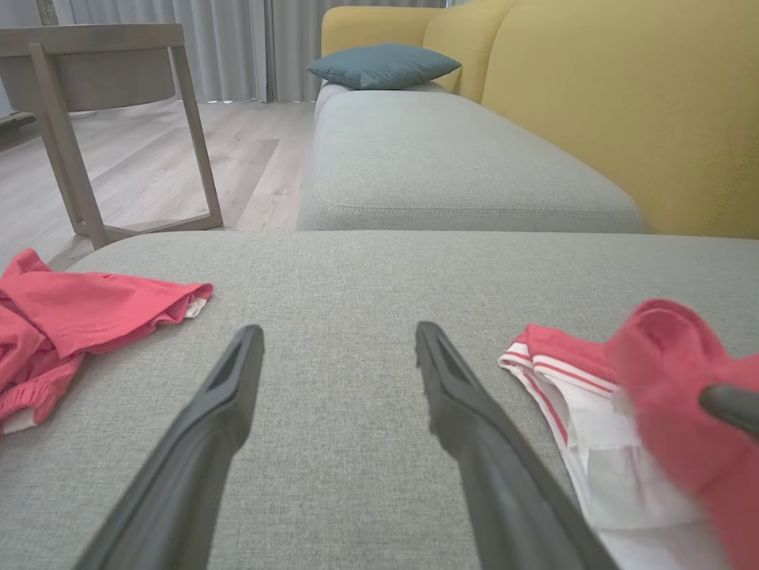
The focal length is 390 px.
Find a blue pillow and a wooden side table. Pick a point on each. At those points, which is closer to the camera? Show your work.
Blue pillow: pixel (382, 65), depth ≈ 151.6 cm
Wooden side table: pixel (84, 70), depth ≈ 76.1 cm
Compare the depths: 76.1 < 151.6
Closer: wooden side table
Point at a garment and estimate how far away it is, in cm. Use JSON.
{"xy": [662, 373], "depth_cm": 15.6}
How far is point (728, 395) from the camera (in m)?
0.120
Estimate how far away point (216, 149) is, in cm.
212.8
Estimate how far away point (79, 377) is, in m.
0.246
